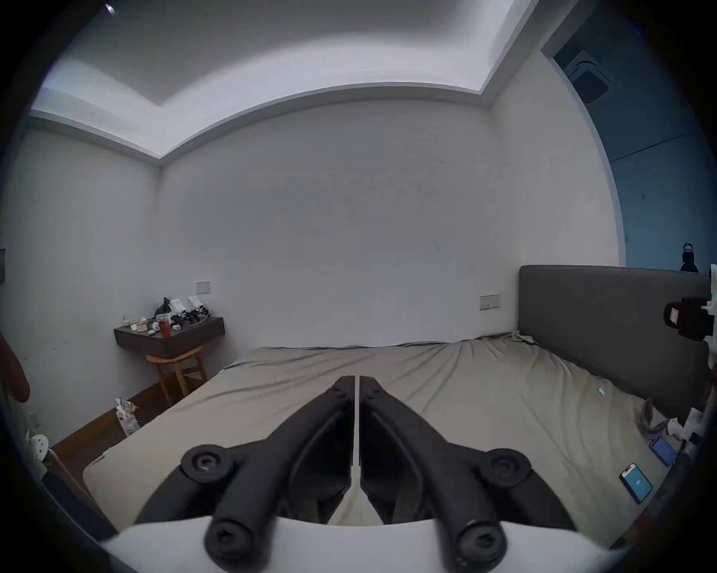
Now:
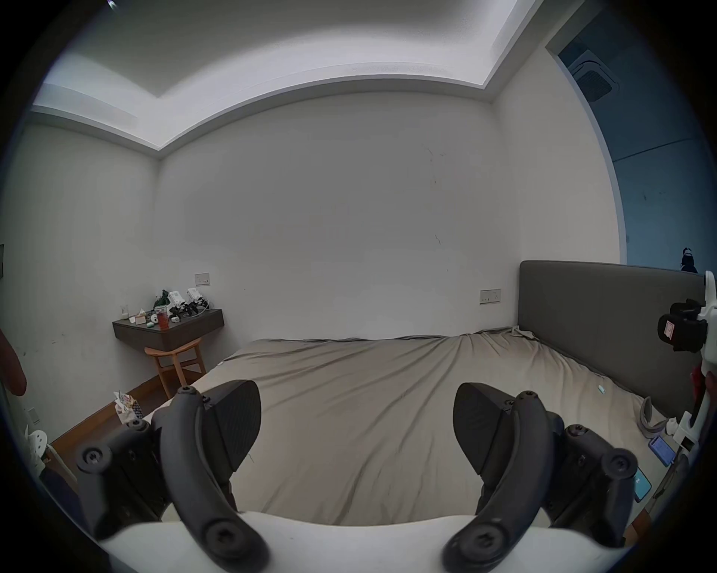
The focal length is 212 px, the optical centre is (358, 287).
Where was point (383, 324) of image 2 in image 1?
[383, 332]
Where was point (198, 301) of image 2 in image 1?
[199, 309]
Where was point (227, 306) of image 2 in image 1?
[228, 314]
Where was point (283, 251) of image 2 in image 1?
[283, 260]
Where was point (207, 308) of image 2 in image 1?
[208, 316]
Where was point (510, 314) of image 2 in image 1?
[510, 319]
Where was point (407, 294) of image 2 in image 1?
[406, 301]
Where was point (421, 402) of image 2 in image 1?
[421, 409]
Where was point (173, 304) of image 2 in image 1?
[175, 312]
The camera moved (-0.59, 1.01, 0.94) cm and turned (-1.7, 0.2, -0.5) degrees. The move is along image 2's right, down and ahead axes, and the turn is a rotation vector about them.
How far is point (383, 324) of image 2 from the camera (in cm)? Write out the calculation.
Match in image 1: (383, 332)
Lens distortion: small
Corrected for the turn = (383, 332) rotated by (1.7, -0.2, 0.5) degrees = (382, 326)
Disparity in y = 326 - 324 = 2 px, too small to triangulate
Estimated depth ≈ 138.8 cm
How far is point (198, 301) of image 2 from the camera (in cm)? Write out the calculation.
Match in image 1: (199, 309)
Lens distortion: too large to triangulate
Estimated depth ≈ 133.7 cm
